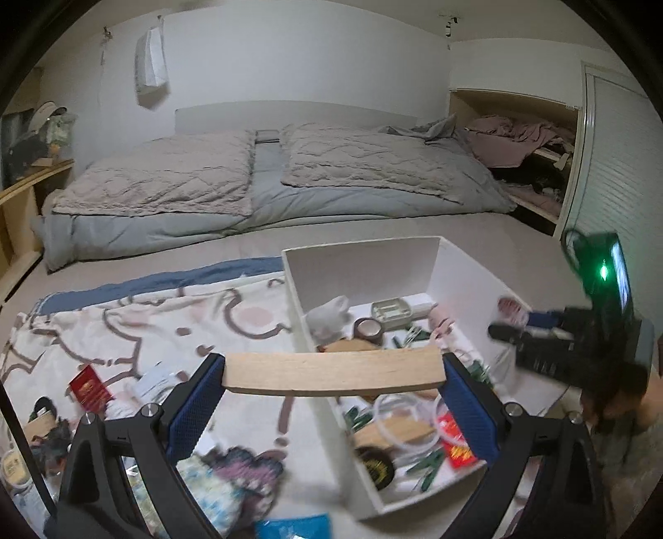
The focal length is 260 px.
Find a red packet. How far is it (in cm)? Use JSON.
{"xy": [459, 455], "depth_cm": 19.3}
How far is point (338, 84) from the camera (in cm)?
88.9
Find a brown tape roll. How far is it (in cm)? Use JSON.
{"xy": [369, 330], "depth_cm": 33.7}
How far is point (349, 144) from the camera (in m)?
0.793
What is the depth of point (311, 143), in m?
0.767
